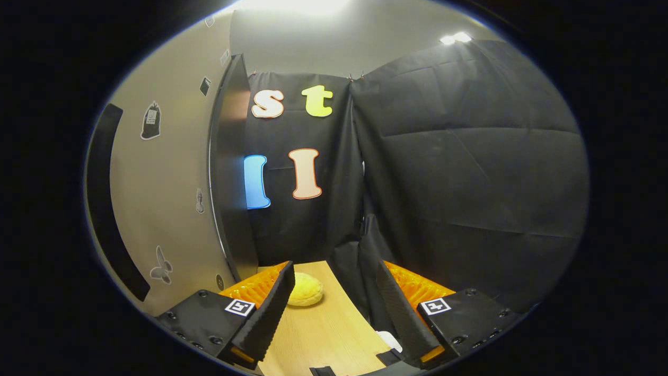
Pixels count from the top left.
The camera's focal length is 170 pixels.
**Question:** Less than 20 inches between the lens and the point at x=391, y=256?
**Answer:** no

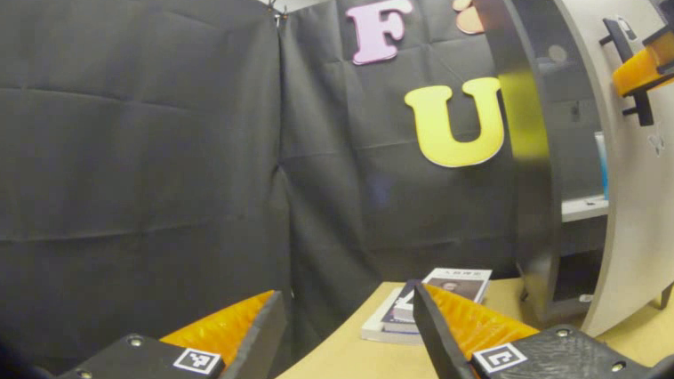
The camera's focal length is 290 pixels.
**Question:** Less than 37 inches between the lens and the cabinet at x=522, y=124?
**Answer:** yes

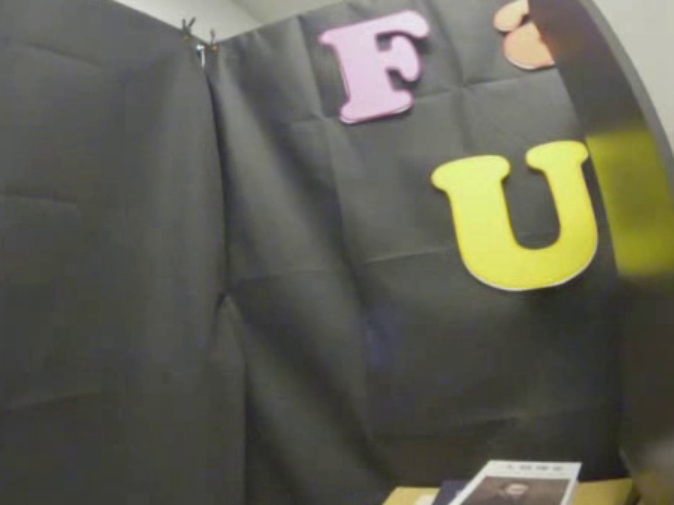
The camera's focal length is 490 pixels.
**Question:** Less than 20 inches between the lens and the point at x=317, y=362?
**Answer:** no

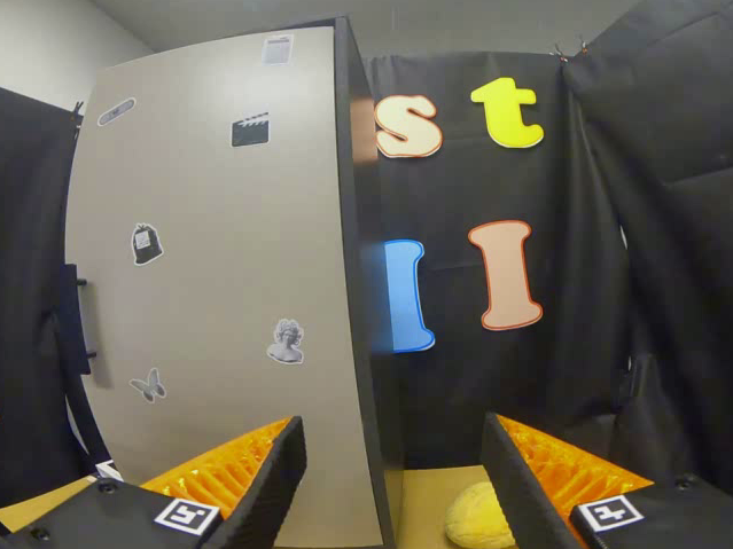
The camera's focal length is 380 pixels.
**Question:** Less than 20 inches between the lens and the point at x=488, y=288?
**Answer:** no

